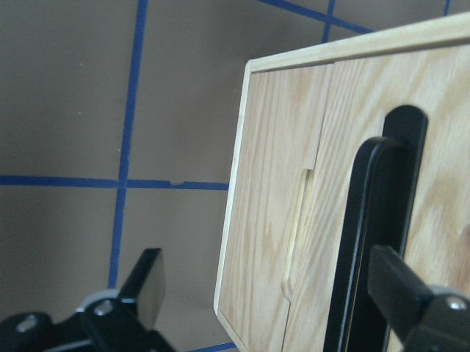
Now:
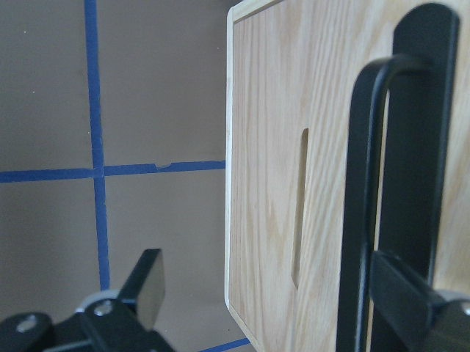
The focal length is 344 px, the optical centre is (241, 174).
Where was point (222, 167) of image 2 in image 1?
[226, 189]
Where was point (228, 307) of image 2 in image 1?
[216, 313]
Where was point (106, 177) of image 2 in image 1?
[127, 188]
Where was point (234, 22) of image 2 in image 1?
[251, 72]
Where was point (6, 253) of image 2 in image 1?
[34, 246]
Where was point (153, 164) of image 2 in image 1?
[169, 181]
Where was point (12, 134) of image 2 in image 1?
[56, 145]
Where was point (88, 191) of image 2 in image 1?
[111, 199]
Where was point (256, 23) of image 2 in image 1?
[272, 79]
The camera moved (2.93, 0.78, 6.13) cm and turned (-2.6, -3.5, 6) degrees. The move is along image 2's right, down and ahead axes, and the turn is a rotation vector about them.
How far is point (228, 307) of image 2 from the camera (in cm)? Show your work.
In image 1: (216, 313)
Lens distortion: small
Without the rotation = (216, 313) rotated by (2.6, 3.5, -6) degrees = (251, 296)
Shift in x = 251 - 228 = 23 px
Pixels from centre = 251 - 241 = 10 px
Depth = (focal length * move right - pixels from centre * move ahead) / shift = (344 * 2.93 - 10 * 6.13) / 23 = (1007.92 - 61.3) / 23 = 946.62 / 23 = 41.2 cm
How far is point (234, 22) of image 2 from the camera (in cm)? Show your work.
In image 1: (251, 72)
Lens distortion: small
Without the rotation = (251, 72) rotated by (2.6, 3.5, -6) degrees = (261, 53)
Shift in y = 53 - 22 = 31 px
Pixels from centre = 53 - 174 = -121 px
Depth = (focal length * move down - pixels from centre * move ahead) / shift = (344 * 0.78 - (-121) * 6.13) / 31 = (268.32 - (-741.73)) / 31 = 1010.05 / 31 = 32.6 cm
